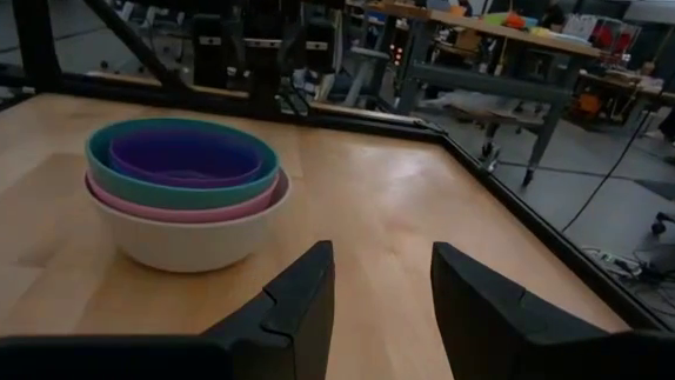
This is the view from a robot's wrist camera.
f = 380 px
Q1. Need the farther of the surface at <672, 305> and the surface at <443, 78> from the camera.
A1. The surface at <443, 78>.

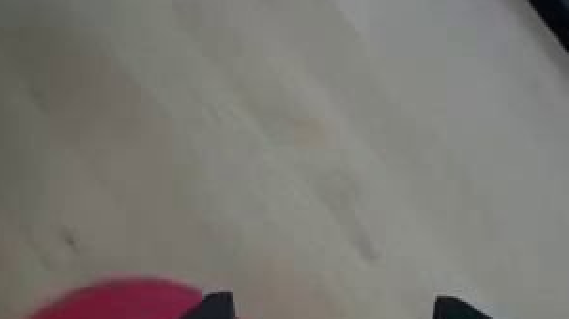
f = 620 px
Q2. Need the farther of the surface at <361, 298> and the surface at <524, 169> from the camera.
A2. The surface at <524, 169>.

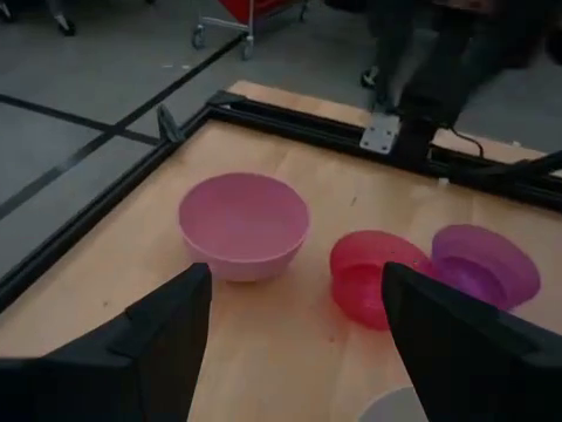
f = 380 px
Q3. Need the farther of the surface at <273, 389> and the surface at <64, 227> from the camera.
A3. The surface at <64, 227>.

